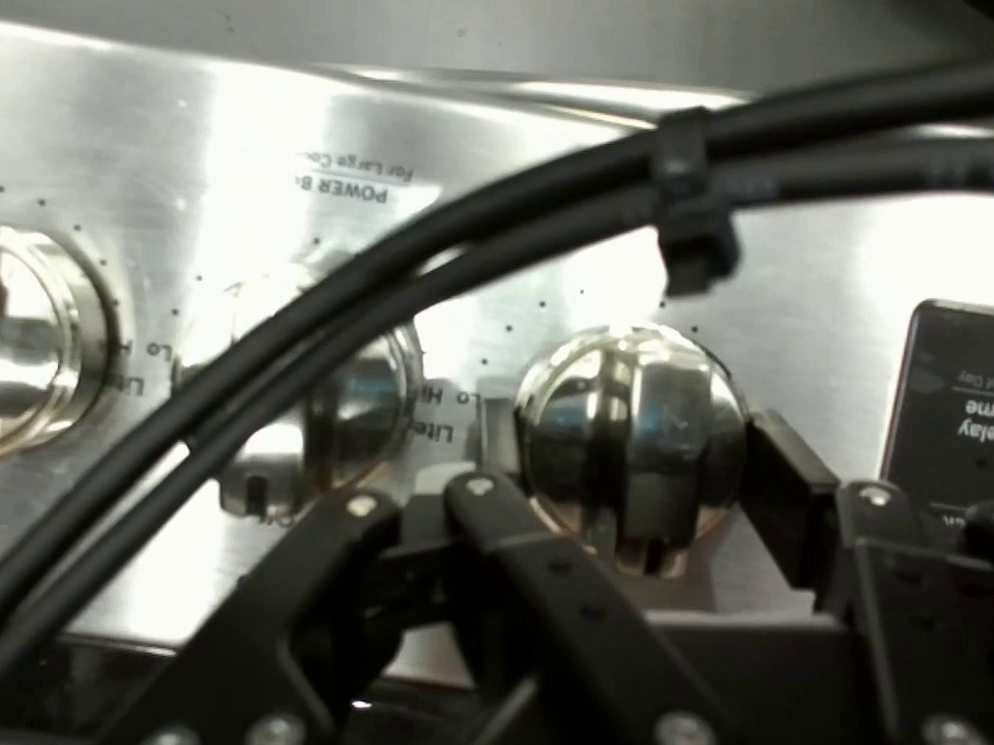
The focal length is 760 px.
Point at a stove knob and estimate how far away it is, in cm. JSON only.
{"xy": [634, 439], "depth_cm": 14.4}
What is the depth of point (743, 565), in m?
0.18
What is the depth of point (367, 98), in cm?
16.8
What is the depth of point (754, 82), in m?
1.02
